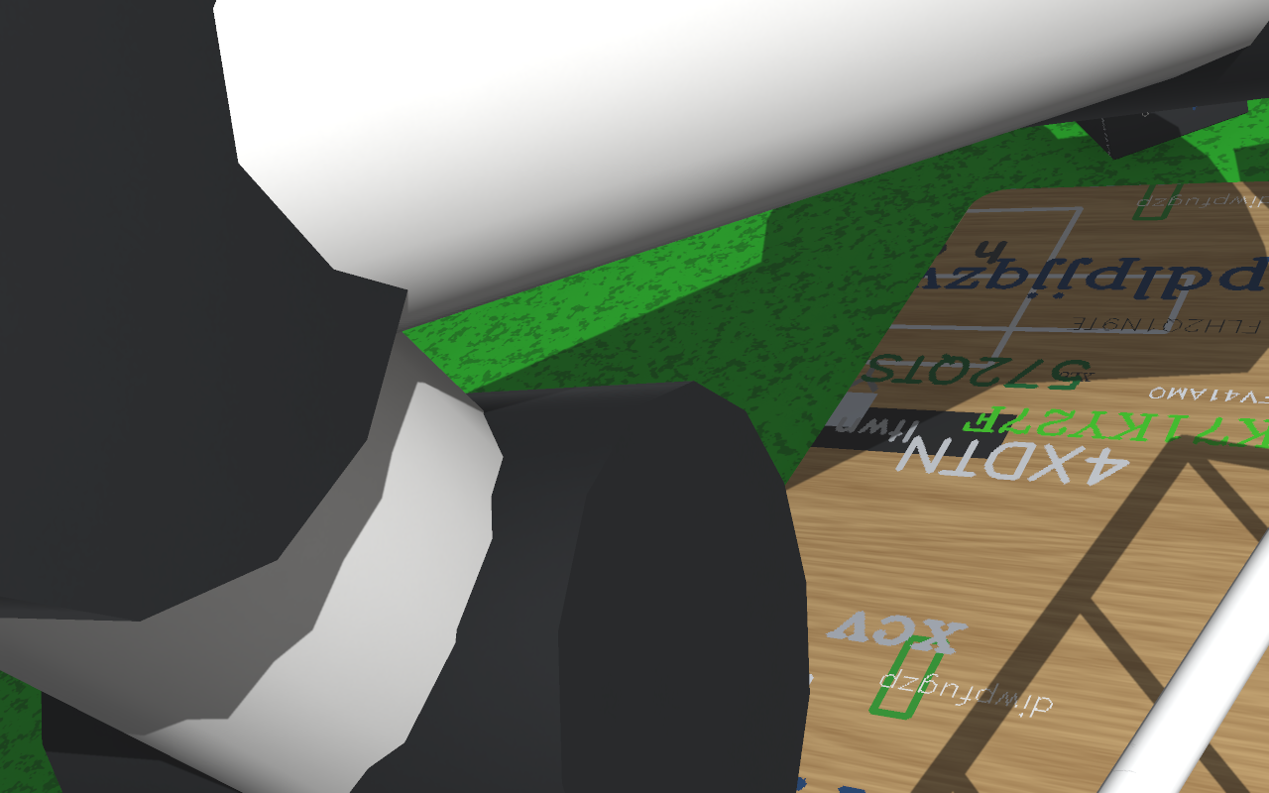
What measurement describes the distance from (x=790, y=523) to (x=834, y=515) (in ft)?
0.80

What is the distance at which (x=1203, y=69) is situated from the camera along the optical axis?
12.87 inches

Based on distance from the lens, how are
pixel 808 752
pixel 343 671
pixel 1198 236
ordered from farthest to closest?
pixel 1198 236 > pixel 808 752 > pixel 343 671

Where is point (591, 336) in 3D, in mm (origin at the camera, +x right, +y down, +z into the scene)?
(-19, -27, 746)

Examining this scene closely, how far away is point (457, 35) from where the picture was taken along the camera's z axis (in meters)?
0.21

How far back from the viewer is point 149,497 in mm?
180

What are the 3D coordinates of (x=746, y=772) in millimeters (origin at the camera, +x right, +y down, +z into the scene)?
(21, 71, 314)

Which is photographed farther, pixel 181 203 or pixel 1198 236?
pixel 1198 236

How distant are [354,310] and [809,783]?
306 mm

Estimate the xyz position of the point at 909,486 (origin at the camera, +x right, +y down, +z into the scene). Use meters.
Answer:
(0.096, 0.031, 0.578)

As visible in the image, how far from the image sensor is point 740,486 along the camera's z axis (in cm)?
31.7

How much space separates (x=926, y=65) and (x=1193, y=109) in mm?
508

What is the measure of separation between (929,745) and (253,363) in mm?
327

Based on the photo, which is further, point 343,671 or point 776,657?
point 776,657

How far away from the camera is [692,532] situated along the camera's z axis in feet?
0.98

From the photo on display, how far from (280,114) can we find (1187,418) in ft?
1.42

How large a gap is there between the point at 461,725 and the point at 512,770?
1.1cm

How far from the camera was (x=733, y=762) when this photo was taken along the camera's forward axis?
309 millimetres

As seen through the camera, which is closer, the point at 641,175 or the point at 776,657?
the point at 641,175

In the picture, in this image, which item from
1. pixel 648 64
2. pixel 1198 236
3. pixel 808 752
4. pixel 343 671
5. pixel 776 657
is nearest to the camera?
pixel 648 64

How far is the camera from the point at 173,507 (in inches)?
7.21

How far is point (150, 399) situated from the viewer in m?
0.18

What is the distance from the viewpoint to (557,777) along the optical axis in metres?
0.25
